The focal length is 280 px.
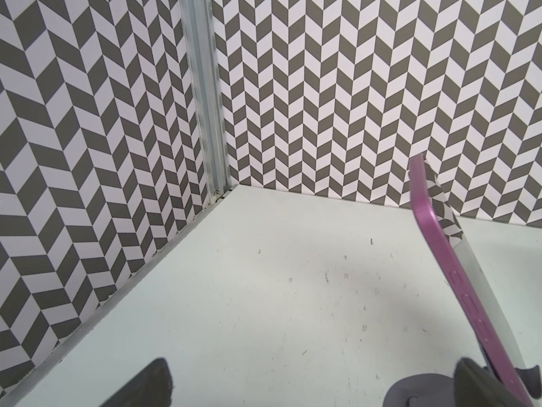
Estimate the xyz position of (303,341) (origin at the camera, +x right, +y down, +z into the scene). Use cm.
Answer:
(3.1, 11.7, 25.4)

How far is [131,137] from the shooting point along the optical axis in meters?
0.36

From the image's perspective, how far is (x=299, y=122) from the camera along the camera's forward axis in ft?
1.54

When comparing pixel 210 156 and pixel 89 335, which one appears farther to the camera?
pixel 210 156

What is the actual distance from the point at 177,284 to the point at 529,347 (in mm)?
351

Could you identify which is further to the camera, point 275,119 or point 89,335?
point 275,119

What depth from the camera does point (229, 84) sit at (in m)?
0.48

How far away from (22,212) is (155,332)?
0.15 meters

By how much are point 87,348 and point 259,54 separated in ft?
1.33

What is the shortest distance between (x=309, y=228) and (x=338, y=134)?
155 mm

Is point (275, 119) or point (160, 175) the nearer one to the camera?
point (160, 175)

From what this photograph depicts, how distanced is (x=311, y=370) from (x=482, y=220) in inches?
14.53

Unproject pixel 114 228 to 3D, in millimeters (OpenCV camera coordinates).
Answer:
(-182, 28, 357)

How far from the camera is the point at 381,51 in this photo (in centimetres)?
38.5

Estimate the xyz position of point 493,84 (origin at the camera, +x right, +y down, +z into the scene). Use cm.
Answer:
(30.2, -15.3, 35.6)

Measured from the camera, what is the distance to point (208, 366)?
24.2 cm

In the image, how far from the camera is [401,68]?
0.39 metres

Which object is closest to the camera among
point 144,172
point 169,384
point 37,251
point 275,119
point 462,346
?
point 169,384

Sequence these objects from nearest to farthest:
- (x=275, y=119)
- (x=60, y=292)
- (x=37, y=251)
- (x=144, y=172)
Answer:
(x=37, y=251) → (x=60, y=292) → (x=144, y=172) → (x=275, y=119)

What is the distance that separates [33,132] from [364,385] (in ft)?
1.10

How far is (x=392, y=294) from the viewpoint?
292 mm

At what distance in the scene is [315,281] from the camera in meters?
0.32

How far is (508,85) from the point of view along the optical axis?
1.150 ft
